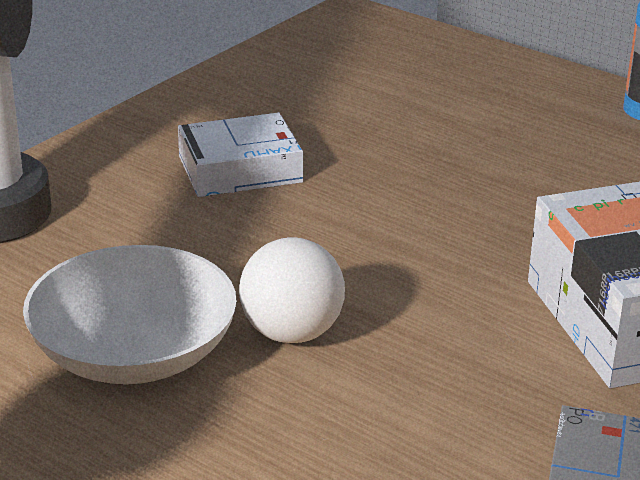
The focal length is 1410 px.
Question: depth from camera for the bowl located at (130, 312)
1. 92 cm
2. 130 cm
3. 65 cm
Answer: 1.

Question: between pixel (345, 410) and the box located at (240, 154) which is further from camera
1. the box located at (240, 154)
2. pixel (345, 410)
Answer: 1.

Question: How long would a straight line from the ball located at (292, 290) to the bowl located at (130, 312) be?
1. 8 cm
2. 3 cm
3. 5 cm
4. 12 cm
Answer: 4.

